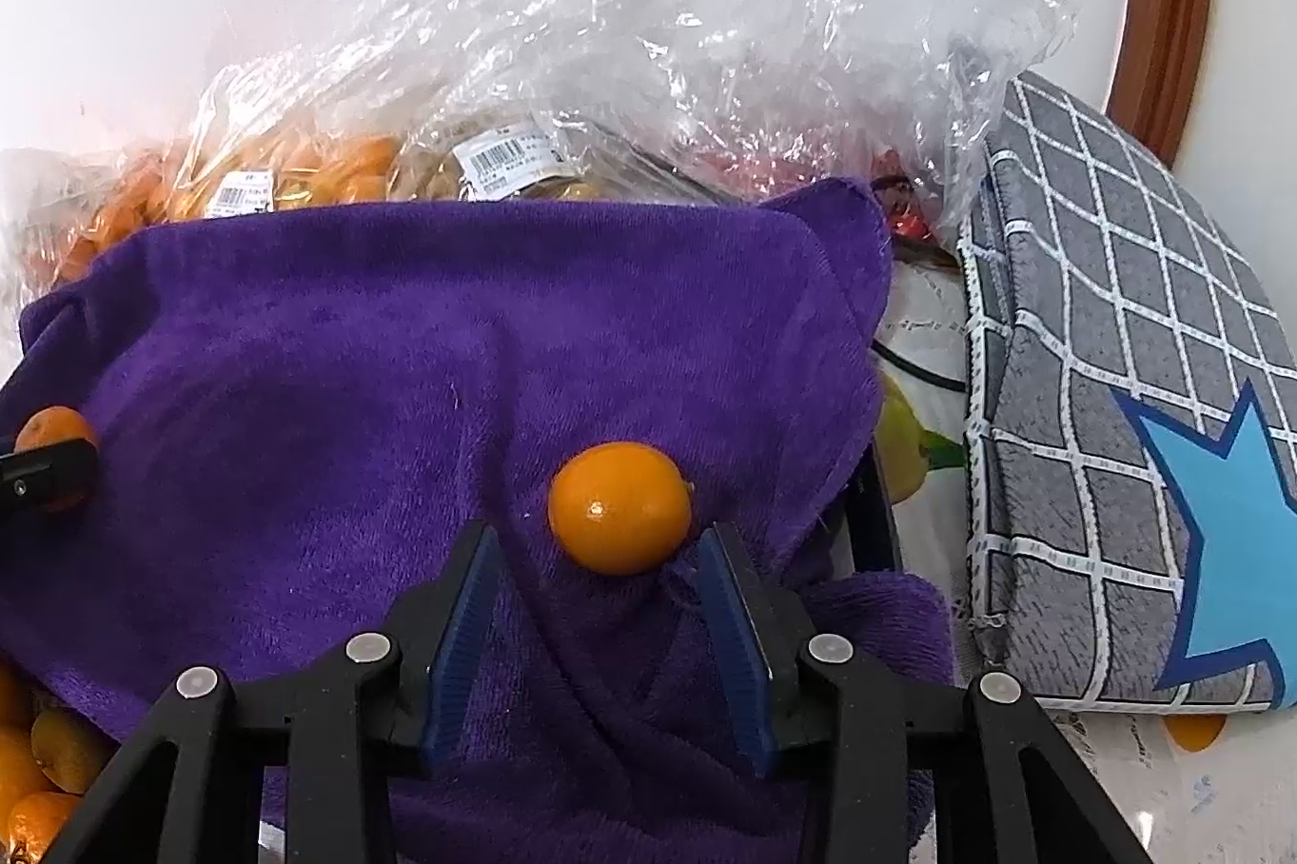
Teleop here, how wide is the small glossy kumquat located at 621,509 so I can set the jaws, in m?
0.035 m.
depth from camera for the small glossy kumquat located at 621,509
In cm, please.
13.2 cm.
